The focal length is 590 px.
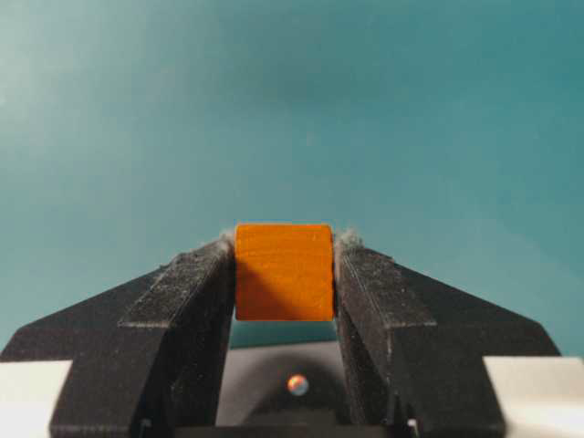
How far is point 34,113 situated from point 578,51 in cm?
34.6

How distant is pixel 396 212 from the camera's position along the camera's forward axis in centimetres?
37.2

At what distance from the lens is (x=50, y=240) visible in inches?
14.60

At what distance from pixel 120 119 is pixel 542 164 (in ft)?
0.875

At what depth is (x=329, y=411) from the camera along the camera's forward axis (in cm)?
36.7

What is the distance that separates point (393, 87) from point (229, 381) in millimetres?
212

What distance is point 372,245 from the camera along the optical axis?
370 millimetres

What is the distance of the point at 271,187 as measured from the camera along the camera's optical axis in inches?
14.67

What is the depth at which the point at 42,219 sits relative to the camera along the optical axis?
37.1 centimetres

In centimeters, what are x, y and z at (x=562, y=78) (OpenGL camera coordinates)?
(17.3, 9.4, -37.5)

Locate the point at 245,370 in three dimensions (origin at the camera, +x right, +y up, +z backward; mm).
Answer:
(-27, -90, -371)

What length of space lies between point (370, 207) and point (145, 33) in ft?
0.589

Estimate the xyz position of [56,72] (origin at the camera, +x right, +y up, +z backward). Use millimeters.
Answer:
(-147, 98, -375)

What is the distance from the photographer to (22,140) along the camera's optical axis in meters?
0.373

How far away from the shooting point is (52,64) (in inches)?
14.75

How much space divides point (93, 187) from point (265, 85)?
0.413ft

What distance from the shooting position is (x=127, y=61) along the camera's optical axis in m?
0.375

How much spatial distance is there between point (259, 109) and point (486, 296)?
185 mm
